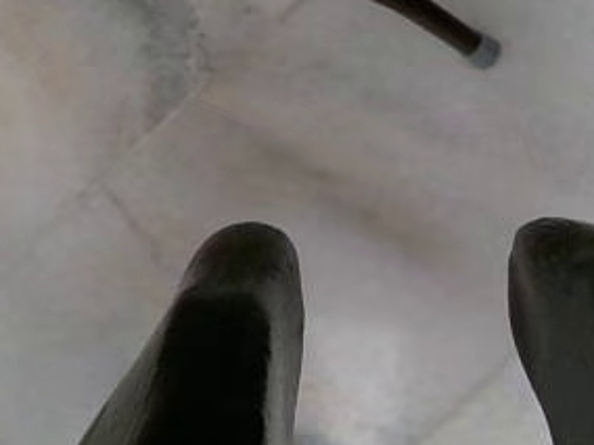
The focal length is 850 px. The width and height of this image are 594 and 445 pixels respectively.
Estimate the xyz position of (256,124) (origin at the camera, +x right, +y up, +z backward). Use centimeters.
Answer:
(-3.2, 8.0, -68.2)

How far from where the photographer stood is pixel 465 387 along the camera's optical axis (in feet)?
2.148

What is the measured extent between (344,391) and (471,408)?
0.099 meters

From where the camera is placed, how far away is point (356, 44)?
2.274 feet

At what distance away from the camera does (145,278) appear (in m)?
0.663

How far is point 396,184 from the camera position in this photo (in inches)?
26.67

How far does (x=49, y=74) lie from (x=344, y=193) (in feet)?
0.848

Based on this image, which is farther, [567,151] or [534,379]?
[567,151]

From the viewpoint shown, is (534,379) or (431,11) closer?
(534,379)

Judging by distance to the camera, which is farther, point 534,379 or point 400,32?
point 400,32

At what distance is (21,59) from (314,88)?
240 millimetres

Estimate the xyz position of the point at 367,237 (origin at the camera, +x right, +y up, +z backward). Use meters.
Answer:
(0.056, -0.011, -0.671)

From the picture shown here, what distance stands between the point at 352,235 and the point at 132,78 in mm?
219

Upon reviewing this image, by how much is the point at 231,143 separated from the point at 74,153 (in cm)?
12.5

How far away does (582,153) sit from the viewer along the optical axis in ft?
2.248

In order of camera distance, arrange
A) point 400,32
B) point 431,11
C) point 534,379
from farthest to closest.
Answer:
1. point 400,32
2. point 431,11
3. point 534,379

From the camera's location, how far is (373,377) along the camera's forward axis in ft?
2.151

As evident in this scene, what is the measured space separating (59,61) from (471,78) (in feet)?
1.110

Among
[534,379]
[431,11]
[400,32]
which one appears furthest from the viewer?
[400,32]

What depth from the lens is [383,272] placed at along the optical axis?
66.7 centimetres

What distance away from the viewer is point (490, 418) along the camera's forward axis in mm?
651

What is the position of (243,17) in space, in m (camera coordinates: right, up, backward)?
(-0.044, 0.170, -0.695)

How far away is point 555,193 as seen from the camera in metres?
0.679
